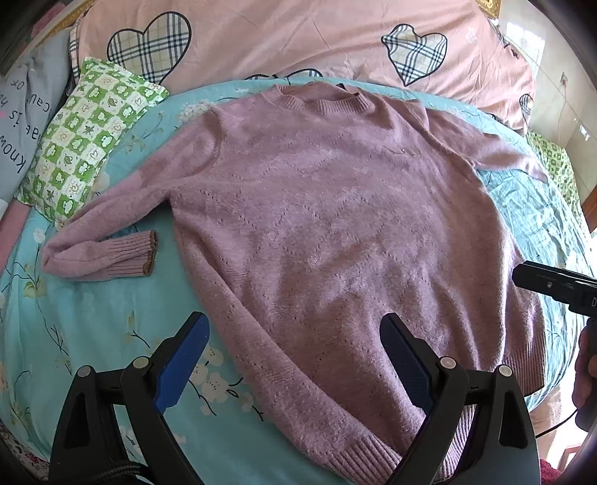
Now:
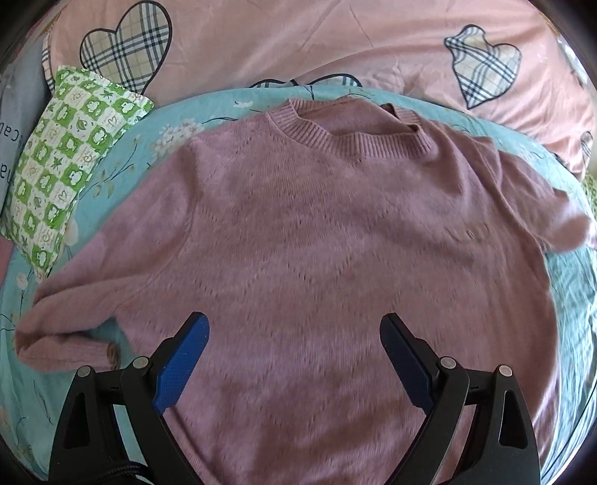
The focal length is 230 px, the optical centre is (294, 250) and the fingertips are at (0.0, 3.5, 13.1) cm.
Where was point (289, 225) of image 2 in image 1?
[284, 145]
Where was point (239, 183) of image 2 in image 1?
[250, 128]
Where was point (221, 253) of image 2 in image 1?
[243, 161]
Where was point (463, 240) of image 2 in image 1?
[398, 152]
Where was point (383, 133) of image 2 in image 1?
[337, 99]
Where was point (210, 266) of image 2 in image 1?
[238, 166]
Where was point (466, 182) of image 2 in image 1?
[397, 123]
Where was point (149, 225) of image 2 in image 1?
[185, 157]
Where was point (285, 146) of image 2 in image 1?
[275, 110]
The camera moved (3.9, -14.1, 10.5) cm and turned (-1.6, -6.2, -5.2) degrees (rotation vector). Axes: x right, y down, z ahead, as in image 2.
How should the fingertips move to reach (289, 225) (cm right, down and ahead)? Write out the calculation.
Same point in image 1: (284, 145)
Lens distortion: too large to triangulate
Depth by eye: about 20.4 cm
Right of the camera = (x - centre x) * depth / focal length = (289 - 294) * 20.4 / 230 = -0.4 cm
Down from the camera = (y - centre y) * depth / focal length = (225 - 250) * 20.4 / 230 = -2.2 cm
From the fingertips = (right, down, depth) - fingertips = (-0.4, -2.2, 20.4) - (0.0, 3.5, 13.1) = (-0.4, -5.7, 7.3) cm
Would closing now pinch that exact spot? no
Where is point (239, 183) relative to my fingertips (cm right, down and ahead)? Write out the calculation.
Same point in image 1: (250, 128)
Lens distortion: too large to triangulate
Depth by eye: about 22.6 cm
Right of the camera: about -5.7 cm
Down from the camera: about -6.9 cm
From the fingertips = (right, down, depth) - fingertips = (-5.7, -6.9, 22.6) - (0.0, 3.5, 13.1) = (-5.7, -10.4, 9.5) cm
Would closing now pinch that exact spot? no
